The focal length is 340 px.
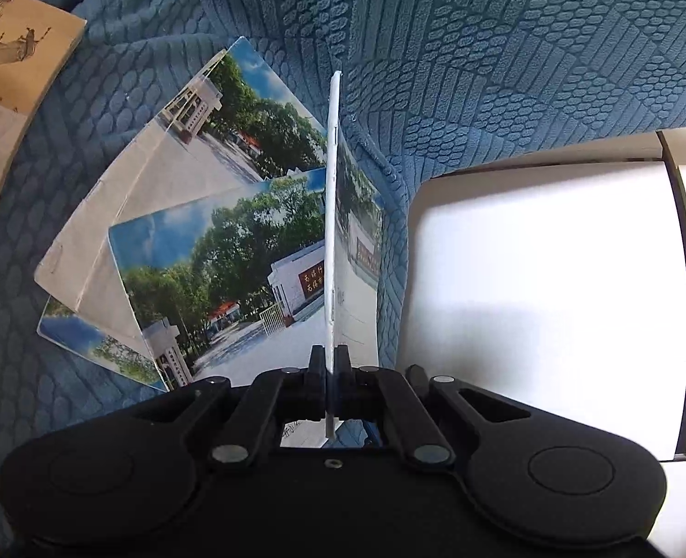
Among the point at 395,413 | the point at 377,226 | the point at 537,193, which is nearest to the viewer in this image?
the point at 395,413

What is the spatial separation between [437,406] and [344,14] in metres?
0.227

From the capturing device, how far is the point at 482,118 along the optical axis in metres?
0.269

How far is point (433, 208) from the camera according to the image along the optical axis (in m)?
0.460

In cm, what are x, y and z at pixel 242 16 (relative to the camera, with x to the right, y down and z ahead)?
(-6.7, -17.8, 17.6)

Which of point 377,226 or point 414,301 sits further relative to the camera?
point 414,301

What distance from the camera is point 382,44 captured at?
0.205 metres

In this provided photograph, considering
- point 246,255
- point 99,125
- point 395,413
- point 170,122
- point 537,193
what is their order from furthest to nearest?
point 537,193, point 246,255, point 170,122, point 99,125, point 395,413

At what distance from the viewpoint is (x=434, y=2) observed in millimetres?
167

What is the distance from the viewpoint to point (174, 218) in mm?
154

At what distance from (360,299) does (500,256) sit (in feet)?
0.708

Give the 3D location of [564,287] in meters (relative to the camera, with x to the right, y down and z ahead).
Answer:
(0.252, 0.012, 0.334)

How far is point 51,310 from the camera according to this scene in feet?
0.345

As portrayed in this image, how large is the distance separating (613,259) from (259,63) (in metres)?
0.401

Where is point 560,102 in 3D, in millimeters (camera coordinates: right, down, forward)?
(192, -151, 228)

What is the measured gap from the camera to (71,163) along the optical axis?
0.366 feet

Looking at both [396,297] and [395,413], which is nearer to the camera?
[395,413]

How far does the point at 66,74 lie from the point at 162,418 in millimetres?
161

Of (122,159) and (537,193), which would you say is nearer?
(122,159)

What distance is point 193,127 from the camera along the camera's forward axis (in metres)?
0.162

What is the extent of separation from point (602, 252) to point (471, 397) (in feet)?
1.159

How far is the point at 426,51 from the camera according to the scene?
0.693 feet

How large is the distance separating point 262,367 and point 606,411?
13.74 inches
